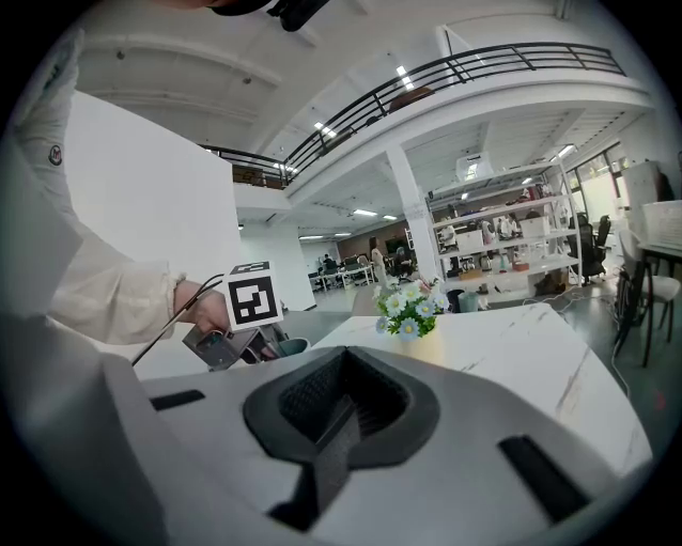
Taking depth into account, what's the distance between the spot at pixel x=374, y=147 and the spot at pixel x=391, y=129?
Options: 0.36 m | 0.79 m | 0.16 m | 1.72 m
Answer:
0.36 m
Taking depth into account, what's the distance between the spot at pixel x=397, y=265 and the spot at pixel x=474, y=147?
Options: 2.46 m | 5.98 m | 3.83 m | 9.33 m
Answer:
3.83 m
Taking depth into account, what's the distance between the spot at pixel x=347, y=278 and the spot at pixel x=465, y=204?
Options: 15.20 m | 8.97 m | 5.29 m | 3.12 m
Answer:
5.29 m
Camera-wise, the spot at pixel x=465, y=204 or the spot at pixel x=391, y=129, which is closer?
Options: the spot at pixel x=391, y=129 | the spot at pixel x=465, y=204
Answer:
the spot at pixel x=391, y=129
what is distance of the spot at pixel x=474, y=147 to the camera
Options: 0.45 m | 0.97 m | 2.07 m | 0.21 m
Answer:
2.07 m
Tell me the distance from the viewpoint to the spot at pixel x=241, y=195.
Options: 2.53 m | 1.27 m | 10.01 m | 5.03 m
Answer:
2.53 m
